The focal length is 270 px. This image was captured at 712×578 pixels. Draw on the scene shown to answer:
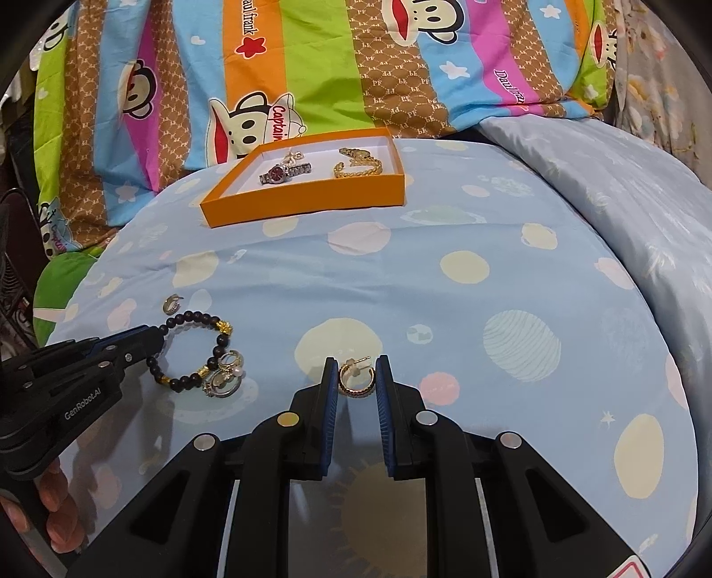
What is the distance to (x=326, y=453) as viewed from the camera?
2.69 inches

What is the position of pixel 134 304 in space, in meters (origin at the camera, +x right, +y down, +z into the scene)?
(-0.214, 0.005, 0.200)

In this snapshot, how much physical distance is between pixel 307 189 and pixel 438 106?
337mm

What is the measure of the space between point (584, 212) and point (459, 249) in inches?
6.88

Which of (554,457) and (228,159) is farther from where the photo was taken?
(228,159)

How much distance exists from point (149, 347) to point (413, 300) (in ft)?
0.555

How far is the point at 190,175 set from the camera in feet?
1.442

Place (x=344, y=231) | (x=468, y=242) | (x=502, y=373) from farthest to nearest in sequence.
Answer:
(x=344, y=231) > (x=468, y=242) > (x=502, y=373)

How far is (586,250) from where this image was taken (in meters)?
0.180

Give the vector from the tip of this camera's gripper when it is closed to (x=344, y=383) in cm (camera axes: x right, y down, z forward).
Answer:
(-0.8, 0.5, 0.3)

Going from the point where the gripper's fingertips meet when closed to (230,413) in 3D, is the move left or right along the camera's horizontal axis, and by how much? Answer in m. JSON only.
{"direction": "left", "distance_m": 0.069}

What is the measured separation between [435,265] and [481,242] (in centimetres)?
4.9

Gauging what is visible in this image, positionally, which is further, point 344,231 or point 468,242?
point 344,231

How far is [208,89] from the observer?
38.0 centimetres

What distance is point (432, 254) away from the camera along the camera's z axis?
19.3 centimetres

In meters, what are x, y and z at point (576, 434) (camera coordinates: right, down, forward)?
(0.111, 0.069, 0.094)

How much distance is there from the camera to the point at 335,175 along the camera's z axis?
305 millimetres

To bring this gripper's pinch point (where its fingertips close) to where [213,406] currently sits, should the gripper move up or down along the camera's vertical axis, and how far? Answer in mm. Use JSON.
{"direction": "down", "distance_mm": 24}

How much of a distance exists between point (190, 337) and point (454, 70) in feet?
2.102

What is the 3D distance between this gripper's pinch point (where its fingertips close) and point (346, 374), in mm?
9

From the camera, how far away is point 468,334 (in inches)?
5.72

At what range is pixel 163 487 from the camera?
0.138 ft

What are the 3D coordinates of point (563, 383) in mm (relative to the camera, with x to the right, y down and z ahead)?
(112, 46, 114)

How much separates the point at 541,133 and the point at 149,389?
0.575 meters

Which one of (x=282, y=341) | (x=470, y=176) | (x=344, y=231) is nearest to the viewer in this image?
(x=282, y=341)

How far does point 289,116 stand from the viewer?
0.450 m

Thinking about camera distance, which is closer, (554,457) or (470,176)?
(554,457)
